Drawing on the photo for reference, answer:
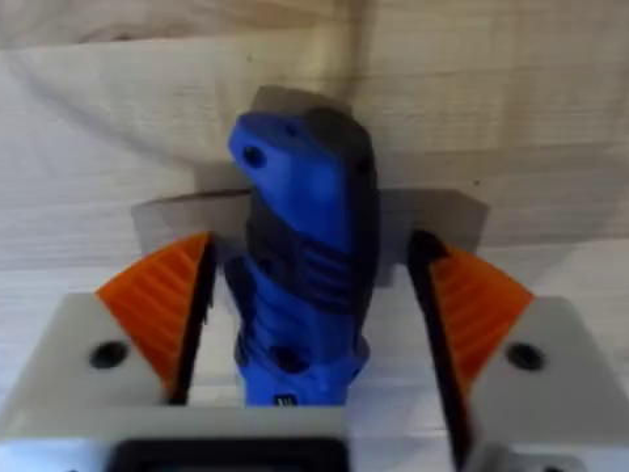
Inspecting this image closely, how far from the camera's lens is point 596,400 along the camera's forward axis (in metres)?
0.11

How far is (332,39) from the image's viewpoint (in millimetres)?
150

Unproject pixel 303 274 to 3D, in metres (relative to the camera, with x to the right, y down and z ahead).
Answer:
(-0.004, 0.015, 0.186)

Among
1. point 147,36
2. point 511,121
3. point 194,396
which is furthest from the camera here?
point 194,396

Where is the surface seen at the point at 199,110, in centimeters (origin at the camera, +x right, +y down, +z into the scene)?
(-4.0, -4.3, 16.4)

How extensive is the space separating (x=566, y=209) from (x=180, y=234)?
156 millimetres

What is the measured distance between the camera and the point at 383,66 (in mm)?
156

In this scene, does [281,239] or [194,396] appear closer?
[281,239]

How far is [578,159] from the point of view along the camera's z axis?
0.18 meters

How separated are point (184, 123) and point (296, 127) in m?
0.04

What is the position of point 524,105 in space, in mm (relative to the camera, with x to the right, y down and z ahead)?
(72, -45, 165)

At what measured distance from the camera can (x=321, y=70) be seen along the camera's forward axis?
15.6 cm

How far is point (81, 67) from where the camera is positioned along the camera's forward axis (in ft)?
0.51

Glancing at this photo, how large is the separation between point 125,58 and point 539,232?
0.17 m

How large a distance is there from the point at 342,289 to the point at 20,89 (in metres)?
0.13

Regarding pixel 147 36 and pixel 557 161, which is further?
pixel 557 161

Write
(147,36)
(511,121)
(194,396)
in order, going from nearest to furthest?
(147,36) → (511,121) → (194,396)

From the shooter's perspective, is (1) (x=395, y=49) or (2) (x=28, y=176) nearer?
(1) (x=395, y=49)

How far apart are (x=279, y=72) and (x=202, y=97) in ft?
0.09

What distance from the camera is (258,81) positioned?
6.22 inches

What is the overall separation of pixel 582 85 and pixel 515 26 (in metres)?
0.03

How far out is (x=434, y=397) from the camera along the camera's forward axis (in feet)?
0.88

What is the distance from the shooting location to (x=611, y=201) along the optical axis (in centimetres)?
19.0
